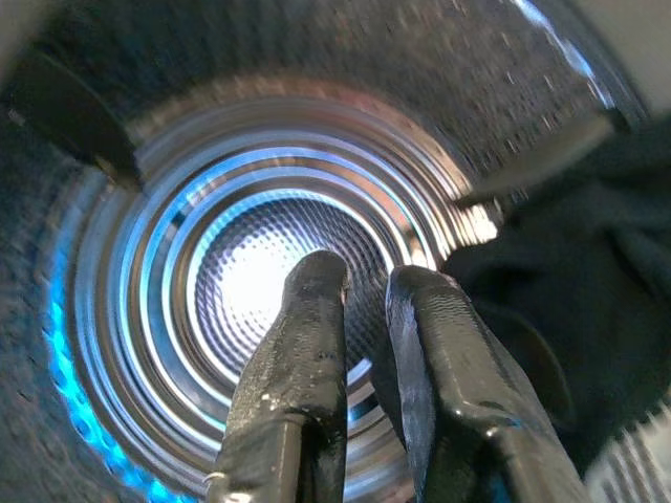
* **depth reading for pixel column 49, row 466:** 41cm
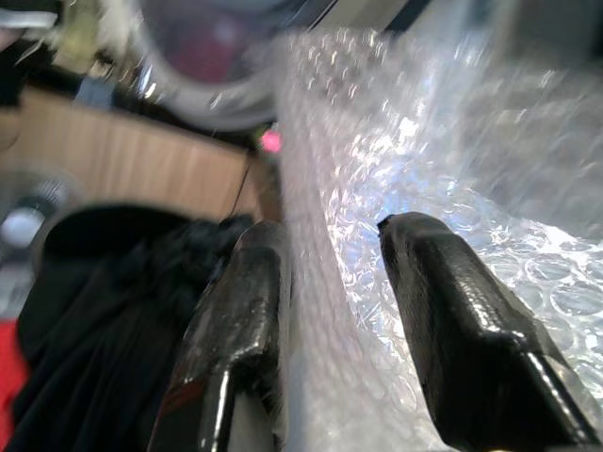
* **depth reading for pixel column 77, row 392:** 30cm
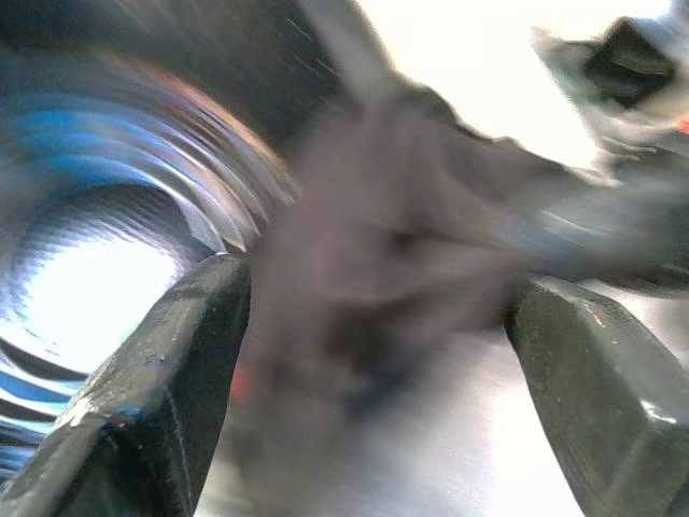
* **depth reading for pixel column 592, row 478:** 7cm
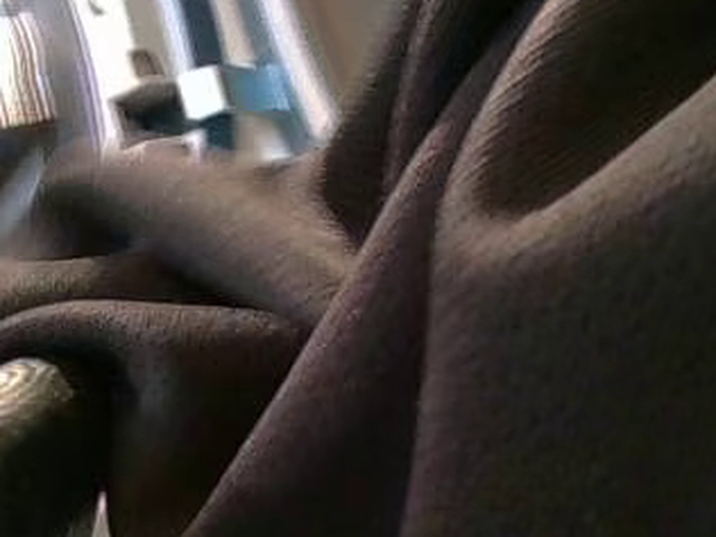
* **depth reading for pixel column 44, row 7:** 33cm
